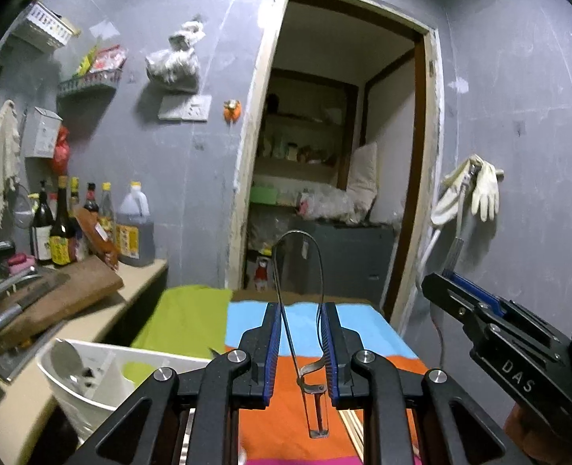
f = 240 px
**Question:** Please report the distance between the lens and the spot at pixel (478,279). Give it in cm. Tell me briefly.
**Answer:** The depth is 65.7 cm.

**Question:** Compute the depth of the spot at pixel (206,71) in camera coordinates. Give it in cm. Tell me briefly.
**Answer:** I'd estimate 65.0 cm.

**Question:** How far from the spot at pixel (111,210) is the spot at pixel (478,279)? Give it in cm. Tell me briefly.
**Answer:** It comes to 131.3 cm.

**Question:** depth of the spot at pixel (143,168)
Give it in cm. Tell me briefly.
**Answer:** Close to 68.0 cm.

**Question:** Estimate the true distance between the spot at pixel (382,294) and the spot at pixel (141,110). Give it in cm. Tell me briefly.
**Answer:** It's about 149.7 cm.

